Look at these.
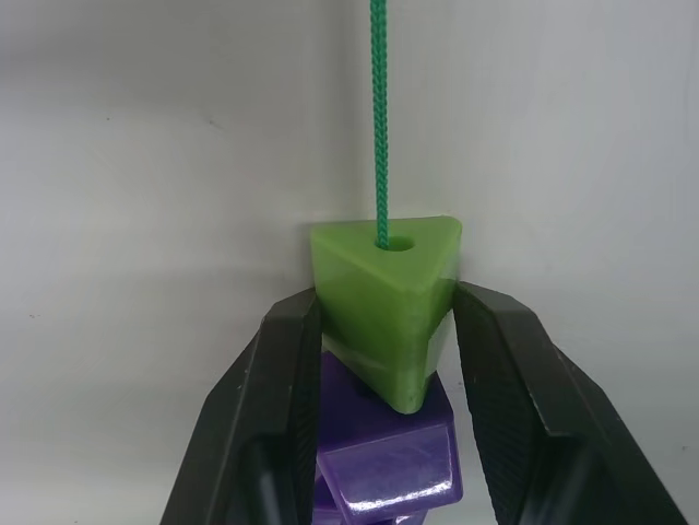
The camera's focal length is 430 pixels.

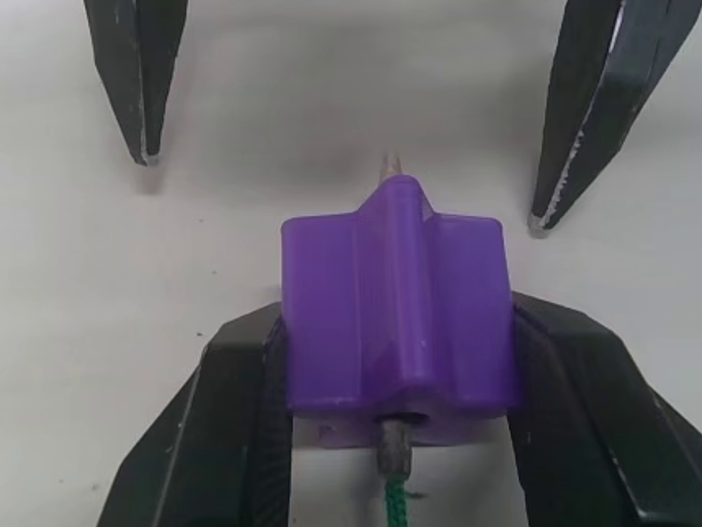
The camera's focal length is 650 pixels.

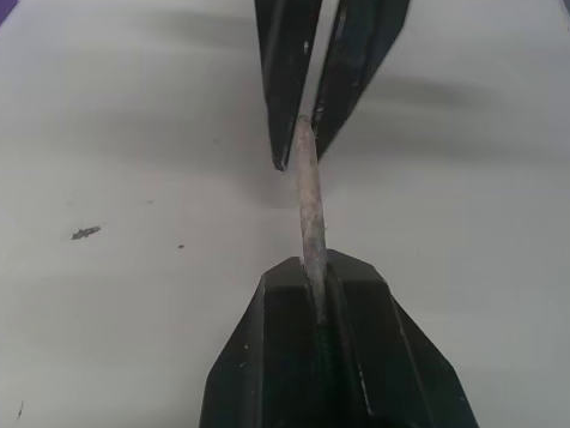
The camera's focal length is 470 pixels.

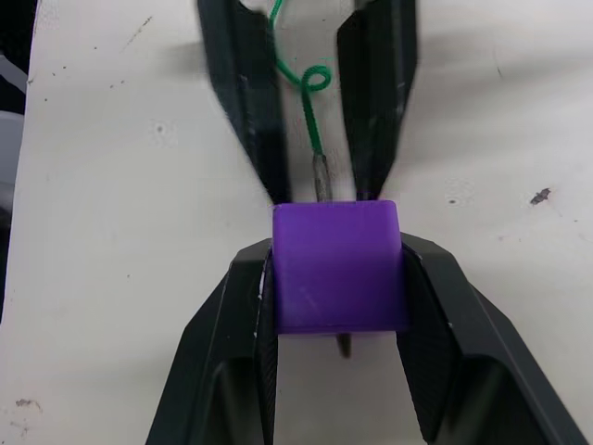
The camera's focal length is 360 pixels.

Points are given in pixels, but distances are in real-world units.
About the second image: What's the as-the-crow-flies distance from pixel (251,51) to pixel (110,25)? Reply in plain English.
They're about 44 mm apart.
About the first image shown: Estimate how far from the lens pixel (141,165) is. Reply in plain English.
About 87 mm.
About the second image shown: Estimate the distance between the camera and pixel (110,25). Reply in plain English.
Approximately 102 mm.
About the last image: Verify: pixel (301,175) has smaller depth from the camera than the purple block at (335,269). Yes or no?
no
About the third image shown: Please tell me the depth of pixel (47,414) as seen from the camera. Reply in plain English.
Close to 98 mm.
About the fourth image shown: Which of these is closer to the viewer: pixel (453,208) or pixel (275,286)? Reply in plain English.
I'd say pixel (275,286).
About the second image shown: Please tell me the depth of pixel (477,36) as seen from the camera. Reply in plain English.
147 mm, roughly.
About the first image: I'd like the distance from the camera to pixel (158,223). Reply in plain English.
I'd say 93 mm.
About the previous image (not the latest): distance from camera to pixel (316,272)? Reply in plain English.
Somewhere near 87 mm.
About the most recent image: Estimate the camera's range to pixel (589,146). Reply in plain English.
112 mm or so.
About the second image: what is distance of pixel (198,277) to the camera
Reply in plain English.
113 mm or so.
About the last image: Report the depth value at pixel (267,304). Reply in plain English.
It's about 73 mm away.
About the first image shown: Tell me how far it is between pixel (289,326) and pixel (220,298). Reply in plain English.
approx 36 mm
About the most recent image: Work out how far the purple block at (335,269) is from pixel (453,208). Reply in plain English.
50 mm
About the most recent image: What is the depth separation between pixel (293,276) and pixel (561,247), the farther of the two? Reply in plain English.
The gap is 23 mm.
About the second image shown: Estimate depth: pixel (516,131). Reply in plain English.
It's 132 mm away.
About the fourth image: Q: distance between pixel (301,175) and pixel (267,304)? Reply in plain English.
About 52 mm, straight-line.
